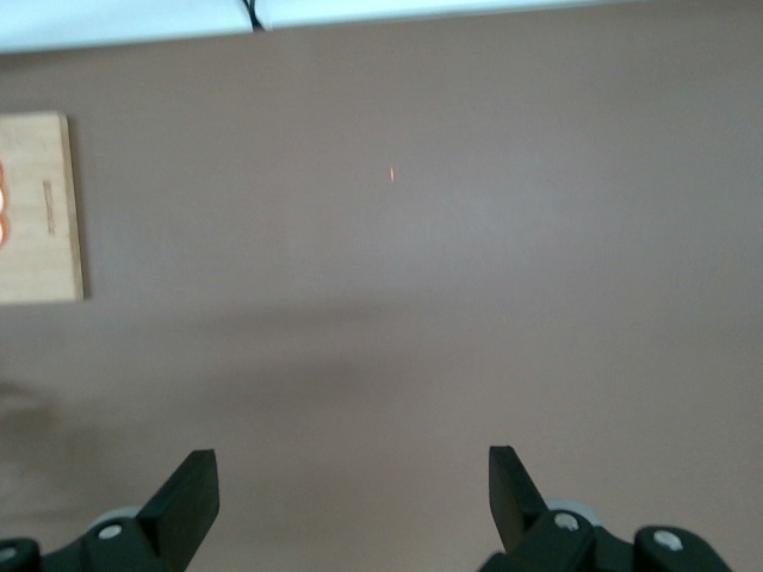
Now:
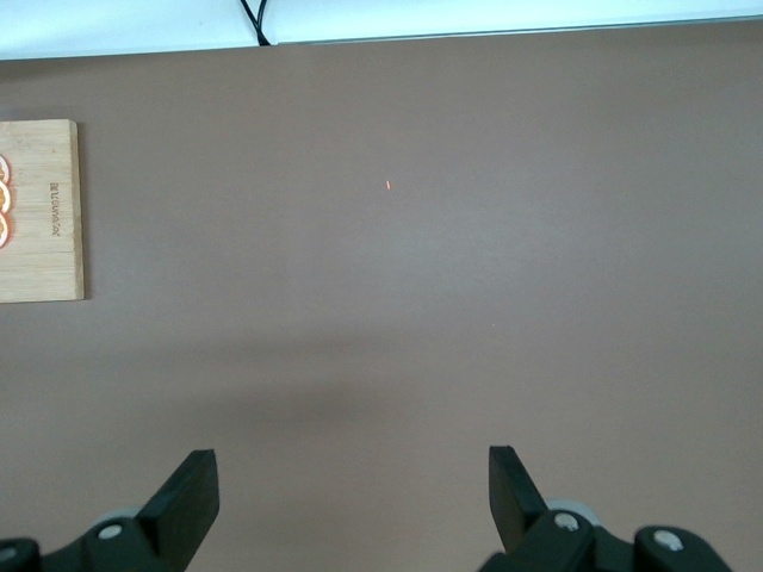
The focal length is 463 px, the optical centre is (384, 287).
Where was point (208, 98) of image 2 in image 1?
[202, 88]
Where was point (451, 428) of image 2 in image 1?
[459, 426]
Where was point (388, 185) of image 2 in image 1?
[391, 176]
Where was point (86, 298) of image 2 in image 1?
[85, 298]
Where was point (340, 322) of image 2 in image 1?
[344, 319]
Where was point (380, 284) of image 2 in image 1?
[385, 279]
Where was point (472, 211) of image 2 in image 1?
[480, 202]
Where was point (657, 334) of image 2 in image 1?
[674, 327]
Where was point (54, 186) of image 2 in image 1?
[47, 184]
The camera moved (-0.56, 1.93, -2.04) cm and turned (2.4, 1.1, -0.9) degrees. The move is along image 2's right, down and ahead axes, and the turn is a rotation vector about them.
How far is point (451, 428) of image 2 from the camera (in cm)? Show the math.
In image 1: (459, 426)
Lens distortion: small
With the camera's turn undone = (459, 426) rotated by (-2.4, -1.1, 0.9) degrees = (448, 448)
Parallax in y = 448 - 428 = 20 px
Pixels from centre = 448 - 287 = 161 px
Depth = (focal length · move down - pixels from centre · move ahead) / parallax = (463 · 1.93 - 161 · (-2.04)) / 20 = (893.59 - (-328.44)) / 20 = 1222.03 / 20 = 61.1 cm
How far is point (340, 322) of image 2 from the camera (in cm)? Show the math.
In image 1: (344, 319)
Lens distortion: small
With the camera's turn undone = (344, 319) rotated by (-2.4, -1.1, 0.9) degrees = (334, 338)
Parallax in y = 338 - 322 = 16 px
Pixels from centre = 338 - 287 = 51 px
Depth = (focal length · move down - pixels from centre · move ahead) / parallax = (463 · 1.93 - 51 · (-2.04)) / 16 = (893.59 - (-104.04)) / 16 = 997.63 / 16 = 62.4 cm
